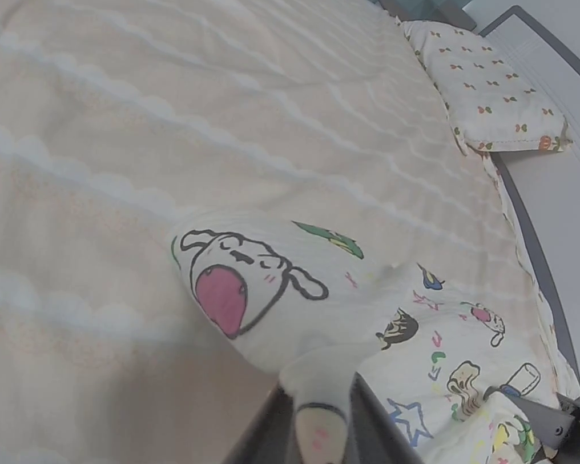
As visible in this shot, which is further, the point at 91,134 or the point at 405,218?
the point at 405,218

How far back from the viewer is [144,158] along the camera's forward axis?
187mm

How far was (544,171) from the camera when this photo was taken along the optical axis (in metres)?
0.69

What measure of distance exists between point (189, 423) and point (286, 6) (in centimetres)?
57.3

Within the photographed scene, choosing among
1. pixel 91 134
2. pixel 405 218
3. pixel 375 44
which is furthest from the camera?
pixel 375 44

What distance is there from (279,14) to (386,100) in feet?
0.74

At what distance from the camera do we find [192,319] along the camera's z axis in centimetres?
15.9

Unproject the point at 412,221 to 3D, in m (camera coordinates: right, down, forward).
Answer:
(0.149, -0.012, 0.343)

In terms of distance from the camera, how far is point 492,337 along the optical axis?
16.3 cm

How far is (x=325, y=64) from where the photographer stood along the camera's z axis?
39.6cm

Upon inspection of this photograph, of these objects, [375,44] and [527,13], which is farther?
[527,13]

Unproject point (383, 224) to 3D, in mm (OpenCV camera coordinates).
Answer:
(99, -7, 305)

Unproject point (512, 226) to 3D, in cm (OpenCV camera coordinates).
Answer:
(56.7, -1.0, 63.4)

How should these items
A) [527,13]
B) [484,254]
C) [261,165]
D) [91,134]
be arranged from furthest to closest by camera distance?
1. [527,13]
2. [484,254]
3. [261,165]
4. [91,134]

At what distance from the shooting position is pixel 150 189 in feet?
0.60

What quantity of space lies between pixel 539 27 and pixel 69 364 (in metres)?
1.48

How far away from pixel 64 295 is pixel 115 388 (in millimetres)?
52

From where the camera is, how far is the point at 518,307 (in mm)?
452

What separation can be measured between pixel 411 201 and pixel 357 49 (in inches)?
14.22

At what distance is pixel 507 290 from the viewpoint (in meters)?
0.45

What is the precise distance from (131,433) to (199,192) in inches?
5.88

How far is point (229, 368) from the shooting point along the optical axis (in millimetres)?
160

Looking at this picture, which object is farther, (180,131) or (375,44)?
(375,44)
